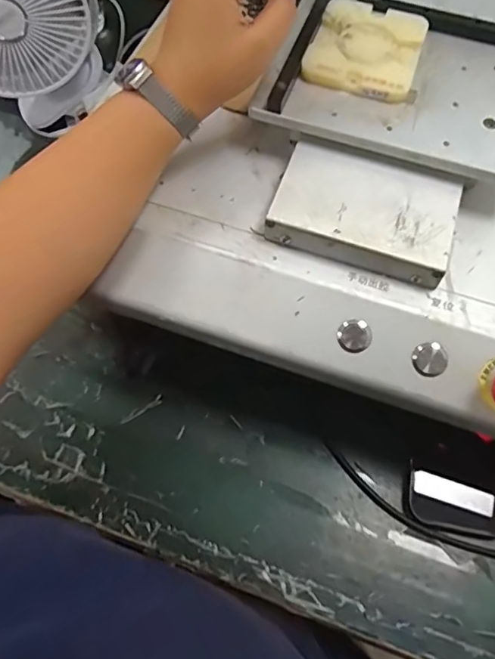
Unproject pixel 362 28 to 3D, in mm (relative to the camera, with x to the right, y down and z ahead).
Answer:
(89, -232, 387)

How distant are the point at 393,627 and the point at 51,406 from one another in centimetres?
31.1

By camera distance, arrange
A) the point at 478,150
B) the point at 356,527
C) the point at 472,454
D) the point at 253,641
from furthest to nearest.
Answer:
the point at 472,454
the point at 356,527
the point at 478,150
the point at 253,641

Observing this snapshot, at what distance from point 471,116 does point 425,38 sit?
79mm

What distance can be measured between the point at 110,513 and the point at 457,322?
29.5cm

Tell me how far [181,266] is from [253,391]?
6.10 inches

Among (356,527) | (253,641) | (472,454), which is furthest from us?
(472,454)

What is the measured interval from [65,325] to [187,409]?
0.138m

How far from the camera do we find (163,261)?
36.9 cm

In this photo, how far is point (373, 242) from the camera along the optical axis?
339 millimetres

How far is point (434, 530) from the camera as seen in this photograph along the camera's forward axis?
434 mm

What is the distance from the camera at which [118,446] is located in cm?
46.1

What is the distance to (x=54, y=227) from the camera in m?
0.325

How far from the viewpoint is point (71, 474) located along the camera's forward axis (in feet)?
1.481

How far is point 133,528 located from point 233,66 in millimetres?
342

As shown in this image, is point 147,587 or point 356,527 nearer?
point 147,587

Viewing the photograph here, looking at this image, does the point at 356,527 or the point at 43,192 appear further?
the point at 356,527

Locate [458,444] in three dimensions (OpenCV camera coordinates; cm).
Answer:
(18.6, 10.0, 48.5)

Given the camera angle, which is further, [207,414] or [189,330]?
[207,414]

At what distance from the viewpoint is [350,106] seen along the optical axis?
363 mm

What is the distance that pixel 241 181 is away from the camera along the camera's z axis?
383 millimetres

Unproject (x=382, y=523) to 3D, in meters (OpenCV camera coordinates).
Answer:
(0.105, 0.147, 0.433)

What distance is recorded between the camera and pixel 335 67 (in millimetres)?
362
